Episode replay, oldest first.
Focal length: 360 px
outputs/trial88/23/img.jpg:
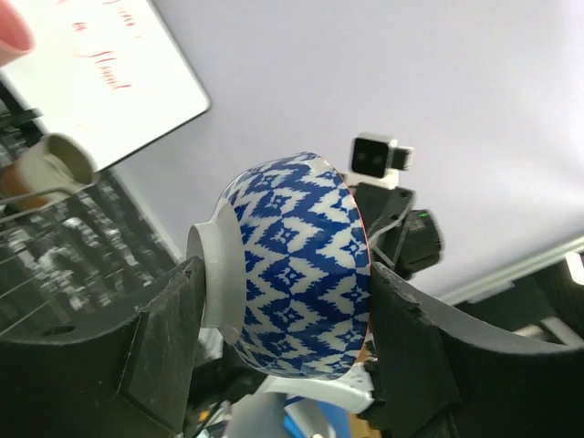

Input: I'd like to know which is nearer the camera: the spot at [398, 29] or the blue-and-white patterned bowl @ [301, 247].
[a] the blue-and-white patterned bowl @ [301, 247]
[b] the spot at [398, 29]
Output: [a]
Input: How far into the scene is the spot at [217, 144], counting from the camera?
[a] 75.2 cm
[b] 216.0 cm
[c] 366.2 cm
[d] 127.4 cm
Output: [a]
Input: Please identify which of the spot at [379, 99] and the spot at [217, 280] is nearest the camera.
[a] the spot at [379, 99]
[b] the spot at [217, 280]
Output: [b]
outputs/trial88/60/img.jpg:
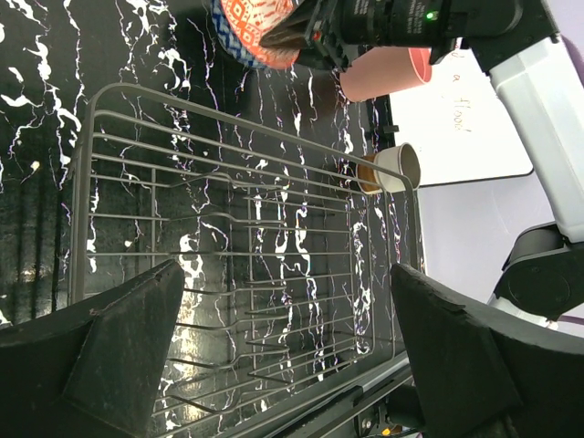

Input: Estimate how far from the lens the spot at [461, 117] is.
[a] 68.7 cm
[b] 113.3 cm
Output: [a]
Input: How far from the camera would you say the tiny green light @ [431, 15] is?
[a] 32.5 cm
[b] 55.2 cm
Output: [a]
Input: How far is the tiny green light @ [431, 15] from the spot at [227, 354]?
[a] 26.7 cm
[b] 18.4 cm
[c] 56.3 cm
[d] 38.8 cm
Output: [d]
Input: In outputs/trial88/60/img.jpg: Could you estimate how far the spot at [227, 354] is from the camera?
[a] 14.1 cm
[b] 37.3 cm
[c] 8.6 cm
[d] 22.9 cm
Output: [b]
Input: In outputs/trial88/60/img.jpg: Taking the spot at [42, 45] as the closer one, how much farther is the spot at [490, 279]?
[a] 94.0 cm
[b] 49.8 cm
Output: [b]
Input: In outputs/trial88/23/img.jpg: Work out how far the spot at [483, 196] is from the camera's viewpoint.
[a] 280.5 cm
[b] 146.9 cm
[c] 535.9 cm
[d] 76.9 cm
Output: [d]
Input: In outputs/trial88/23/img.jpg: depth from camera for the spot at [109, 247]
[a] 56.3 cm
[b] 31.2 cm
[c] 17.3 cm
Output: [a]
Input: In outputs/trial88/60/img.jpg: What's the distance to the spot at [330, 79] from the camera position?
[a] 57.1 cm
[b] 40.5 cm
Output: [a]
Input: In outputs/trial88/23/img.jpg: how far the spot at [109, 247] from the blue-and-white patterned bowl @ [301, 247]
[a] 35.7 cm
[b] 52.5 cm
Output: [b]
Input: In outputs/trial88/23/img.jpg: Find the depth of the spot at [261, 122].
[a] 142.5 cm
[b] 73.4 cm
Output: [b]
